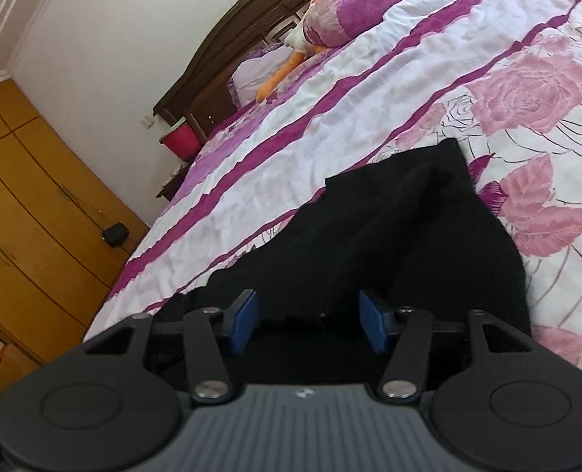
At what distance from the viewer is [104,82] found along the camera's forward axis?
2021 mm

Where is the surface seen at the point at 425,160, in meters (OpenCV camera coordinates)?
(0.099, -0.055, 0.216)

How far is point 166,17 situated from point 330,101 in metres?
2.020

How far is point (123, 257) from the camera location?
238.3 centimetres

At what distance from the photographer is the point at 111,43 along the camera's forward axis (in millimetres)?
1835

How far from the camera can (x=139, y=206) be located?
269.1 centimetres

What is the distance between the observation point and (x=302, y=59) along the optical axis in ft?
4.579

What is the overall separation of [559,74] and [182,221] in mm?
827

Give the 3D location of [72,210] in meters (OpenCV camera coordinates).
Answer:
(-1.761, -0.182, 2.143)

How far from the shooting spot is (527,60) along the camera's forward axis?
19.8 centimetres

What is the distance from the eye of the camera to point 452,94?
0.252 metres

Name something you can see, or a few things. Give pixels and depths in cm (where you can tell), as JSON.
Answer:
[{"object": "dark wooden headboard", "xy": [223, 53], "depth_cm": 185.7}, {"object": "wooden wardrobe", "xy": [20, 195]}]

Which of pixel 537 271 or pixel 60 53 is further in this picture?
pixel 60 53

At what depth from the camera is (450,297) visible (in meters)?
0.124

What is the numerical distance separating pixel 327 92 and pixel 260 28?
1.573m

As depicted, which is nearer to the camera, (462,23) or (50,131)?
(462,23)

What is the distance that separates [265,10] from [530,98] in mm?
2062

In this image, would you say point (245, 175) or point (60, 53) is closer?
point (245, 175)
